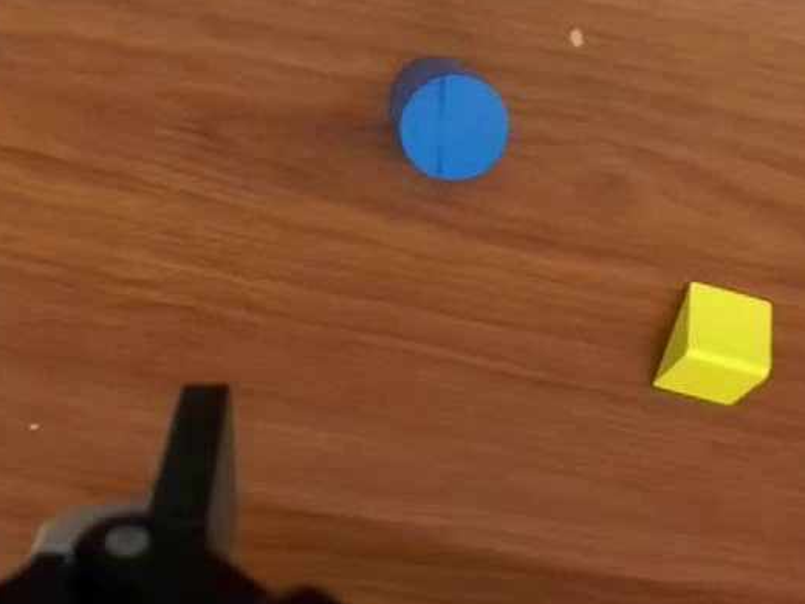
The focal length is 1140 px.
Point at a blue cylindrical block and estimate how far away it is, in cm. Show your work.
Position in the image: (452, 123)
Edge pixels: (405, 159), (485, 79)
Size in the image = sqrt((485 - 405)^2 + (159 - 79)^2) = 113 px
True size: about 3.1 cm
Depth = focal length * true size / size in the image = 1140 * 3.1 / 113 = 31.3 cm
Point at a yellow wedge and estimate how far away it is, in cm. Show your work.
Position in the image: (720, 343)
Edge pixels: (704, 402), (732, 289)
Size in the image = sqrt((732 - 704)^2 + (402 - 289)^2) = 116 px
True size: about 4.1 cm
Depth = focal length * true size / size in the image = 1140 * 4.1 / 116 = 40.3 cm
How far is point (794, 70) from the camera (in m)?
0.38
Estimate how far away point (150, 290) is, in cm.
40.5
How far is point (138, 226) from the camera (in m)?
0.40
